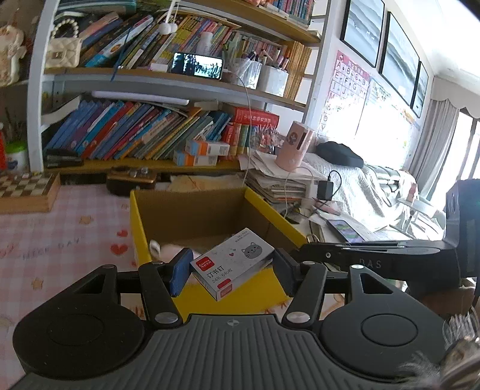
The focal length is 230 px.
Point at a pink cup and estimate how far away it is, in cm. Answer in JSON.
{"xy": [295, 147], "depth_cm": 70.0}
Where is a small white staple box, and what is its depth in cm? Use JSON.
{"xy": [240, 255], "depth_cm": 14.7}
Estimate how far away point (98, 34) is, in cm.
41.7
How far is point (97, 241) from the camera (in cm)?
37.9
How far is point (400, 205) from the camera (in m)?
1.81
